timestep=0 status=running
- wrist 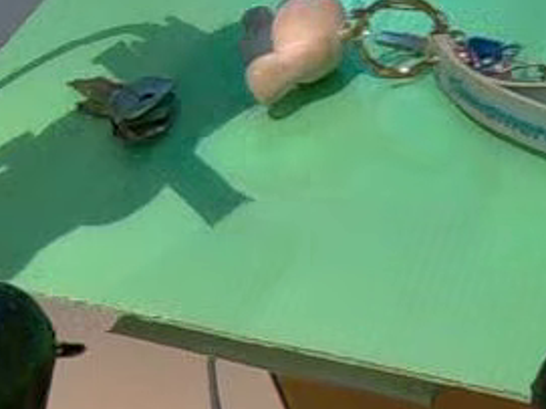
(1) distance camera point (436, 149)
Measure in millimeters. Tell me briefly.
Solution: Looks like 247 millimetres.
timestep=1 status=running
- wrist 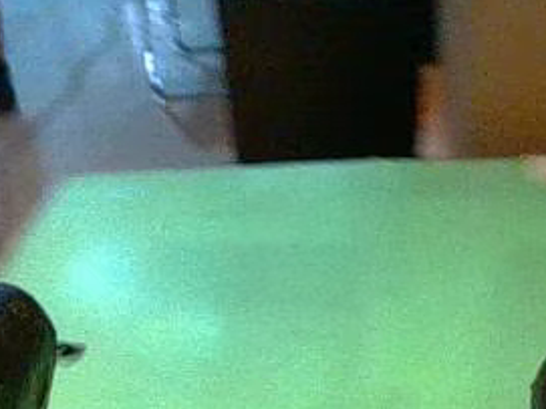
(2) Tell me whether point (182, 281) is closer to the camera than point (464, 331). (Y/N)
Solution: N.
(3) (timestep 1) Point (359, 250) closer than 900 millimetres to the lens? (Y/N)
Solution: Y.
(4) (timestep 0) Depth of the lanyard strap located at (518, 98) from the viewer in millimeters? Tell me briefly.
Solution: 228 millimetres or so.
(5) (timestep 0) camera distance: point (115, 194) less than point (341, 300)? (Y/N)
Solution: N.
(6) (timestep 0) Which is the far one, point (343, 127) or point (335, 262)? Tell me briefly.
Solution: point (343, 127)
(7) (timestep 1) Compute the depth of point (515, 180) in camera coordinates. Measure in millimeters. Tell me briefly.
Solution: Maybe 525 millimetres.
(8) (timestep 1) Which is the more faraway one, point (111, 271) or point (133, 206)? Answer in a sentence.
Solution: Point (133, 206) is farther.
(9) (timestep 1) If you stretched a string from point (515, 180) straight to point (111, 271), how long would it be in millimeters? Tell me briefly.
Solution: About 259 millimetres, straight-line.
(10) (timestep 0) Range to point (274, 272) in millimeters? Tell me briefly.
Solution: Around 229 millimetres.
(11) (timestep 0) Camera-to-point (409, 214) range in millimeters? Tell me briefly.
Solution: Approximately 232 millimetres.
